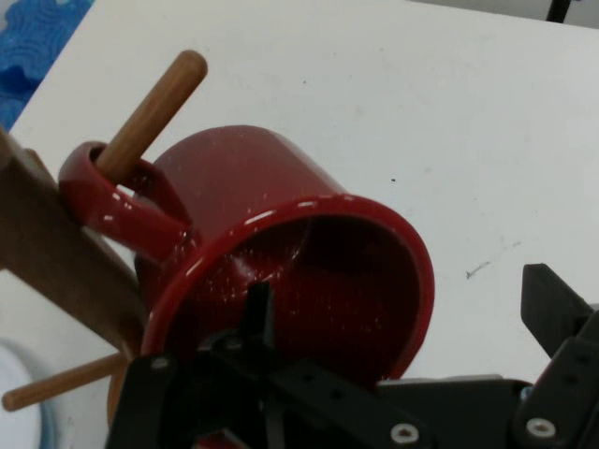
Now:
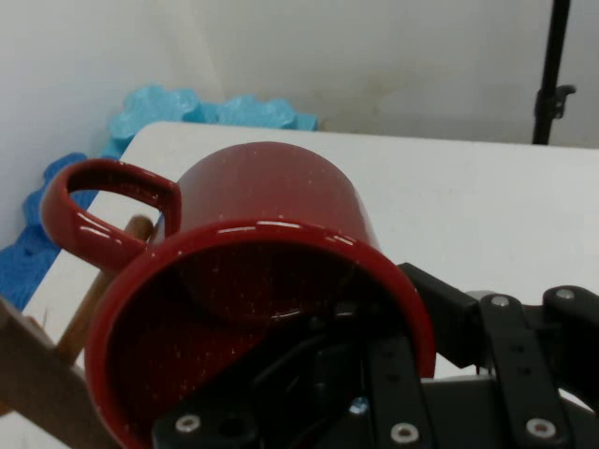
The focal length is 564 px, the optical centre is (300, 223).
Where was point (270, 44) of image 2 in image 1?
out of view
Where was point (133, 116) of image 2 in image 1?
out of view
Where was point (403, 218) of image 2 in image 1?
[413, 92]
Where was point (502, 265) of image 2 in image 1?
[515, 149]
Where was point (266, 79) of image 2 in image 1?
out of view
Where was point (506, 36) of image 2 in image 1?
out of view
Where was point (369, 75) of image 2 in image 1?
out of view
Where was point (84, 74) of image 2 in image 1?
out of view
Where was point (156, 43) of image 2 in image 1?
out of view
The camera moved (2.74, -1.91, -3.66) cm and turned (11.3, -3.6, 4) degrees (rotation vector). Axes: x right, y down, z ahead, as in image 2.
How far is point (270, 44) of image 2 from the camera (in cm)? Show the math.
Match in image 1: out of view, so can't triangulate
Depth by eye ≈ 105.5 cm
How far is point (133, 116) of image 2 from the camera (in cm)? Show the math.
Match in image 1: out of view, so can't triangulate
Depth by eye ≈ 82.0 cm
